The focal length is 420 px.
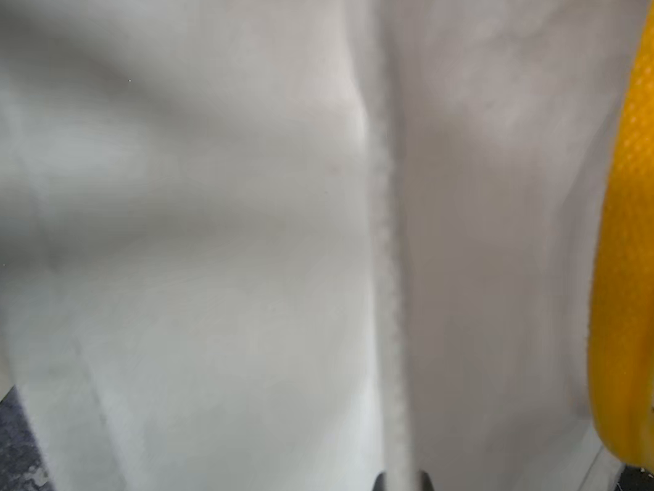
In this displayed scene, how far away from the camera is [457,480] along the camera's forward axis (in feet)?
0.701

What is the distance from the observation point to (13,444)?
14.95 inches

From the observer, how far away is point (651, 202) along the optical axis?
0.071 meters

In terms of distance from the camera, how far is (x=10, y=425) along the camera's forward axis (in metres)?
0.392

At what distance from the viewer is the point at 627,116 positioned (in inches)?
2.97
